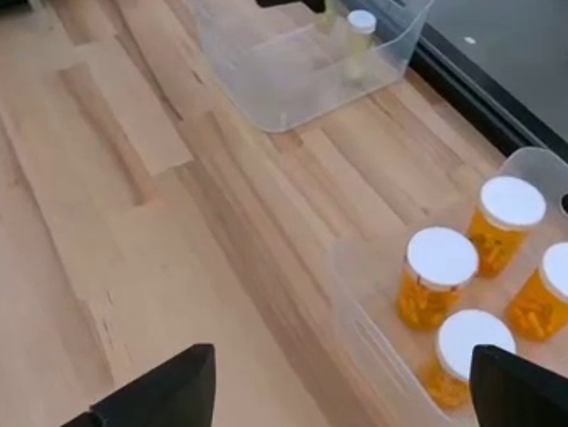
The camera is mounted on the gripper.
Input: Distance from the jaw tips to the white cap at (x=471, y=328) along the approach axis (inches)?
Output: 7.3 inches forward.
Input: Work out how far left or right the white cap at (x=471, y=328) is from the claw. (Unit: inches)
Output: Approximately 3.5 inches to the right.
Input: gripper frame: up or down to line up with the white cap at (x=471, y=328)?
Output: Move down.
